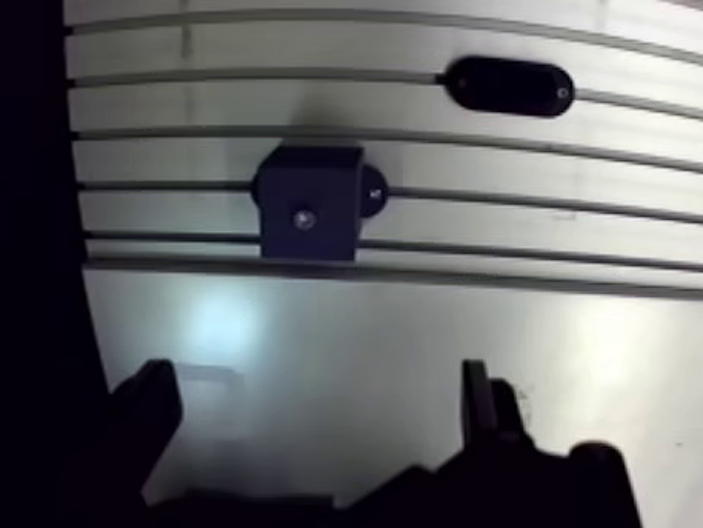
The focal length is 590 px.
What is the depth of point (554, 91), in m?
0.445
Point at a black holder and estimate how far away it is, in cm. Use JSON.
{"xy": [317, 191], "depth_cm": 42.8}
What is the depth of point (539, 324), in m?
0.555
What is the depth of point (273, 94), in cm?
45.8
